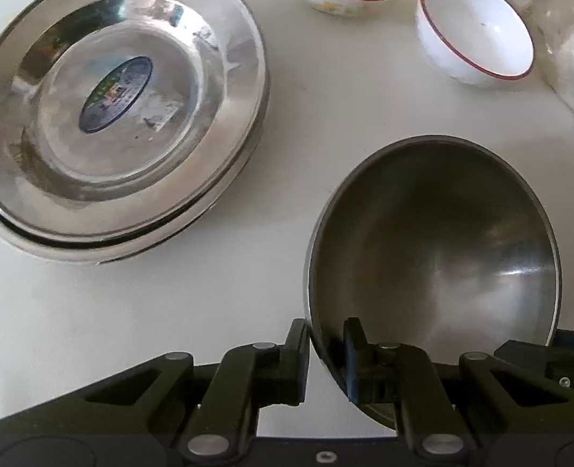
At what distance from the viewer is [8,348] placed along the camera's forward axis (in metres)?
0.162

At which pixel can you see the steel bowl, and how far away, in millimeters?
(434, 249), 174 millimeters

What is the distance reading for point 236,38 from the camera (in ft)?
0.598

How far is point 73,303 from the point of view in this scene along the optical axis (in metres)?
0.173

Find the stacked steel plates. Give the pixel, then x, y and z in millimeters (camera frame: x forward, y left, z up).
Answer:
(116, 105), at (187, 90, 66)

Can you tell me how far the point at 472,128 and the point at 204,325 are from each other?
0.197 metres

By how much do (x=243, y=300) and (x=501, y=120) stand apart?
0.668 feet

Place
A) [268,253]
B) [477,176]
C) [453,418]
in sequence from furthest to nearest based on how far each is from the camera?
1. [268,253]
2. [477,176]
3. [453,418]

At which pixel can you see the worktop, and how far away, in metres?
[108, 319], 0.175 metres

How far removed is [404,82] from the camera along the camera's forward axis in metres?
0.228

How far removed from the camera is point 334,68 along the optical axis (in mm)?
221

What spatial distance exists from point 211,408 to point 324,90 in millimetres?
189

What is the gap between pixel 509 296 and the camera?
0.555 feet

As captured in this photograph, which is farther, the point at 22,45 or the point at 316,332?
the point at 22,45

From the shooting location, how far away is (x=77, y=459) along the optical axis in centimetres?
5.2

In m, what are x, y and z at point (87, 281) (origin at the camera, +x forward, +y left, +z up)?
(0.176, 0.097, -0.023)

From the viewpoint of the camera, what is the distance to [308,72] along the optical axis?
21.8 cm

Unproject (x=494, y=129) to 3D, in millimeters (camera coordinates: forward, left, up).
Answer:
(232, -136, 69)

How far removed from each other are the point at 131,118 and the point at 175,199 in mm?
59

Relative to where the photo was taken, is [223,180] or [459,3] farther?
[459,3]
